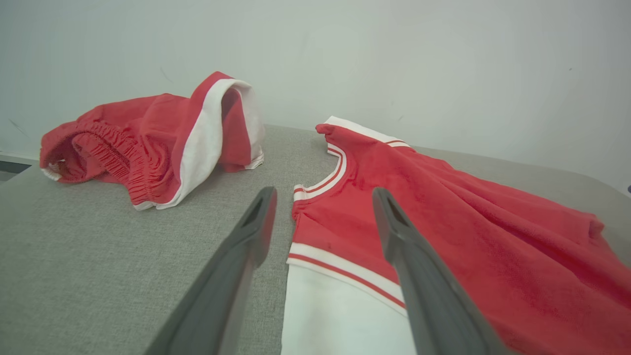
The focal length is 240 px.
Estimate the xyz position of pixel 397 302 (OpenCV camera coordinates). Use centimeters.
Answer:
(6.2, 9.7, 17.8)

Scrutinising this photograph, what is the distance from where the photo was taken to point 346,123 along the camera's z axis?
0.38m

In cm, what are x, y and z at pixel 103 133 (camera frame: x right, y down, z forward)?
(-20.6, -3.7, 23.3)

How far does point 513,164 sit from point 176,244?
0.57 meters

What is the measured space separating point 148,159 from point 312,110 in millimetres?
425

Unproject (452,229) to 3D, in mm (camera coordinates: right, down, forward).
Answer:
(133, 56, 231)

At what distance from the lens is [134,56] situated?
0.53m

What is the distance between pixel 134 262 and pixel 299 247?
12.6 centimetres

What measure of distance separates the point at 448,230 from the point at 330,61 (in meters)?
0.44

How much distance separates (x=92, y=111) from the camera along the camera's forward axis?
0.807 feet

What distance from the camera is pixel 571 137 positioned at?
25.33 inches

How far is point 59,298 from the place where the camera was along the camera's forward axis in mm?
153

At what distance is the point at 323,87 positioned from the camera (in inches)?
22.37

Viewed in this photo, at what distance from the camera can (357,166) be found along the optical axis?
12.37 inches

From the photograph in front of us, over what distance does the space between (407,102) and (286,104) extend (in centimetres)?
29.6

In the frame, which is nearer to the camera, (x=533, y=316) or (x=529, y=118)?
(x=533, y=316)

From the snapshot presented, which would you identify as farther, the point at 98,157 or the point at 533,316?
the point at 98,157

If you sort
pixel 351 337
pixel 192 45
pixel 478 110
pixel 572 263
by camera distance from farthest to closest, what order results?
pixel 478 110, pixel 192 45, pixel 572 263, pixel 351 337

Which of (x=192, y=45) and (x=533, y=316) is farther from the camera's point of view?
(x=192, y=45)

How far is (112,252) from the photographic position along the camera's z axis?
0.18 m

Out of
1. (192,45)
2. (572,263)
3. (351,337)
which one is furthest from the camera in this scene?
(192,45)

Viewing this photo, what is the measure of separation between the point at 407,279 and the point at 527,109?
2.513 ft

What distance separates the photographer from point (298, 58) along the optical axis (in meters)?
0.54
